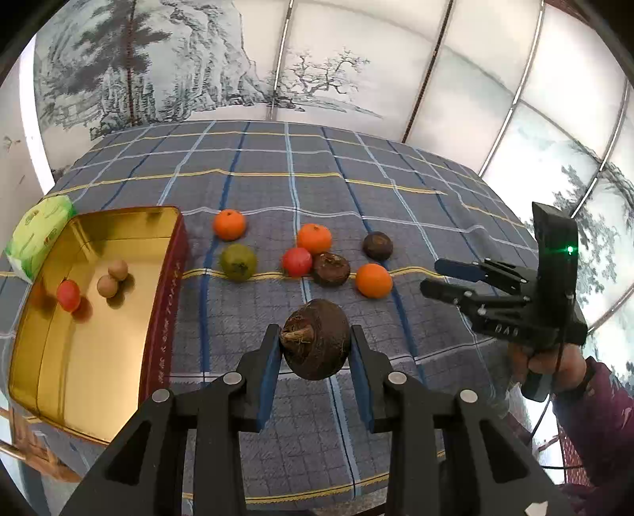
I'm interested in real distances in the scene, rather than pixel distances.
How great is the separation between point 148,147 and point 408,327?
620mm

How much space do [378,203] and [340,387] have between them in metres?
0.31

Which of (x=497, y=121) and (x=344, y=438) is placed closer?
(x=344, y=438)

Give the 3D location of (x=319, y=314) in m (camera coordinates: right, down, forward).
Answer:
(0.002, 0.020, 0.106)

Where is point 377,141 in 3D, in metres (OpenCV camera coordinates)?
(0.185, -0.382, 0.641)

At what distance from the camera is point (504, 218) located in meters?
0.53

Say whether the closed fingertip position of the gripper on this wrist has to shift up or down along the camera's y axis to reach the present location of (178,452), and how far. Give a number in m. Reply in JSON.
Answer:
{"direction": "down", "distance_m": 0.020}

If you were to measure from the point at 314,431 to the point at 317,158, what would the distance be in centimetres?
46.5

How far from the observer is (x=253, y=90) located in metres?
0.61

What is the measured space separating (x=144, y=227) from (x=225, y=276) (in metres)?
0.13

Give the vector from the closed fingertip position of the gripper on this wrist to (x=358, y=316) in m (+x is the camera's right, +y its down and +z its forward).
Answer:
(0.043, 0.012, 0.108)

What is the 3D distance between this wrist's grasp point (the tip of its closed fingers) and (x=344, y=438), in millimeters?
110

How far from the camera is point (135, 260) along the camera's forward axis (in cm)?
22.9

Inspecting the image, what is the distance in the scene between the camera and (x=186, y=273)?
0.765ft

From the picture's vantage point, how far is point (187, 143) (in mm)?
440

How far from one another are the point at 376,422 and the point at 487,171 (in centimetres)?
127.5

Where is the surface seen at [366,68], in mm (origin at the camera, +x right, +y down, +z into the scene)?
(166, -650, 580)

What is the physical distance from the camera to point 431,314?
259mm

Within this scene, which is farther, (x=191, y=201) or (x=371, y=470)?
(x=191, y=201)

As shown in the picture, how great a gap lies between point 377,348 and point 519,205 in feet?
3.44

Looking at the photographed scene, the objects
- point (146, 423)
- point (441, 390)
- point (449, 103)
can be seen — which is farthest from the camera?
point (449, 103)

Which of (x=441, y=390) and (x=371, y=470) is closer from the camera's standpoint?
(x=371, y=470)

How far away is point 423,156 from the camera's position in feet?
2.18

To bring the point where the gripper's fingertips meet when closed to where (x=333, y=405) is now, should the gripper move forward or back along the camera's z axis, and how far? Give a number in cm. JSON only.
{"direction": "forward", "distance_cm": 4.8}

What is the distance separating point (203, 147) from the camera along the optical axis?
433 millimetres

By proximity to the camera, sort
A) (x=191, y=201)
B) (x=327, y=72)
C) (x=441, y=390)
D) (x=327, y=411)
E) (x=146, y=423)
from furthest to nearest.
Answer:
(x=327, y=72), (x=191, y=201), (x=441, y=390), (x=327, y=411), (x=146, y=423)

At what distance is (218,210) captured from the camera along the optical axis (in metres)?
0.31
